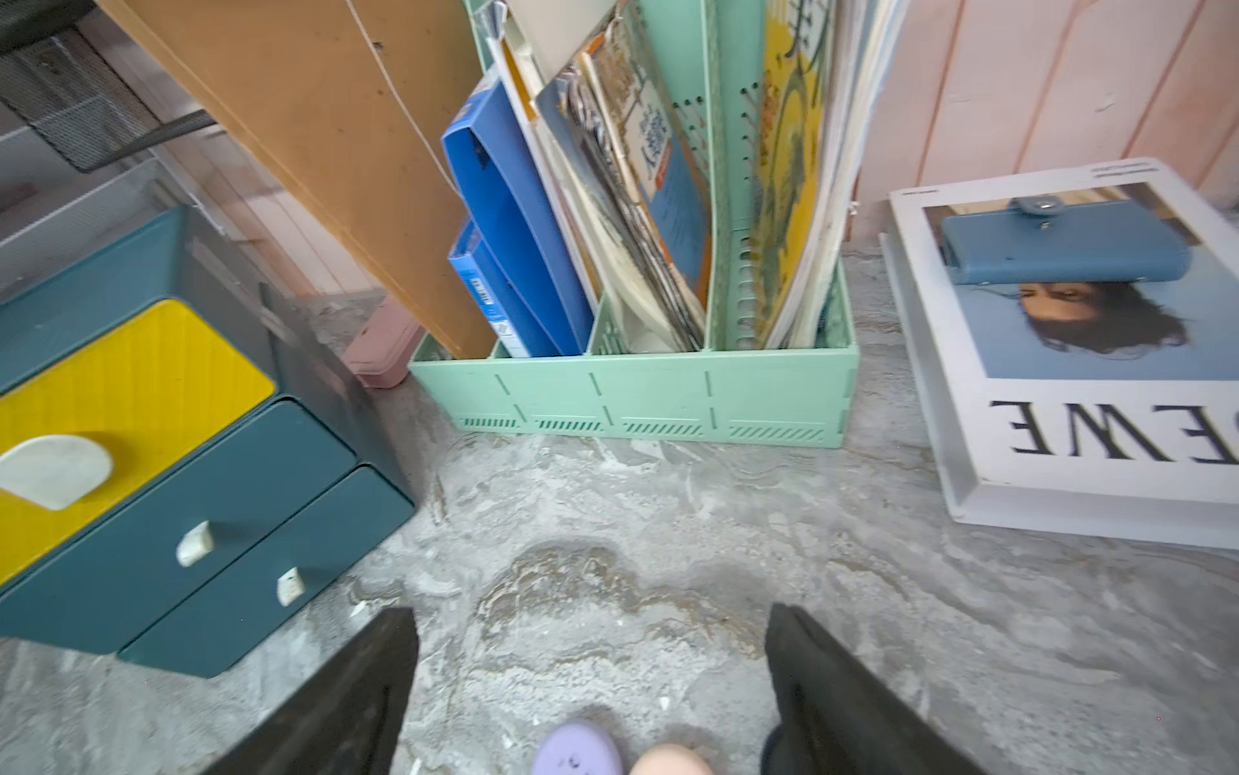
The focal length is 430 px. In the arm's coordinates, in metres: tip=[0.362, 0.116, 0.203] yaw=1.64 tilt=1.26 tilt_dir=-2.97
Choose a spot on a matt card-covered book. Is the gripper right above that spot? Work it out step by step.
Matt card-covered book: at (1065, 278)
Going straight down, the gripper lands at: (706, 750)
Gap right in the picture ≈ 0.267 m
Gap up in the picture ≈ 0.209 m
Picture right, in the arm's axes = (cos(yaw), sin(yaw)) = (cos(1.64), sin(1.64)) = (-0.069, 0.998)
Picture up, in the arm's axes = (-sin(yaw), cos(yaw)) = (-0.998, -0.069)
Move = gap right * picture right + gap up * picture up = 0.267 * (-0.069, 0.998) + 0.209 * (-0.998, -0.069) = (-0.227, 0.252) m
Target = tip + move = (0.362, 0.116) + (-0.227, 0.252) = (0.135, 0.368) m
Distance to move = sqrt((-0.227)^2 + 0.252^2) = 0.339 m
Lined up (within 0.02 m)? 0.339 >= 0.02, so no
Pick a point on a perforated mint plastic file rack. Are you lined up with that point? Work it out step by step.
Perforated mint plastic file rack: at (720, 394)
Going straight down, the gripper lands at: (706, 750)
Gap right in the picture ≈ 0.045 m
Gap up in the picture ≈ 0.167 m
Picture right, in the arm's axes = (cos(yaw), sin(yaw)) = (cos(1.64), sin(1.64)) = (-0.069, 0.998)
Picture up, in the arm's axes = (-sin(yaw), cos(yaw)) = (-0.998, -0.069)
Move = gap right * picture right + gap up * picture up = 0.045 * (-0.069, 0.998) + 0.167 * (-0.998, -0.069) = (-0.170, 0.033) m
Target = tip + move = (0.362, 0.116) + (-0.170, 0.033) = (0.192, 0.149) m
Distance to move = sqrt((-0.170)^2 + 0.033^2) = 0.173 m
Lined up (within 0.02 m)? 0.173 >= 0.02, so no
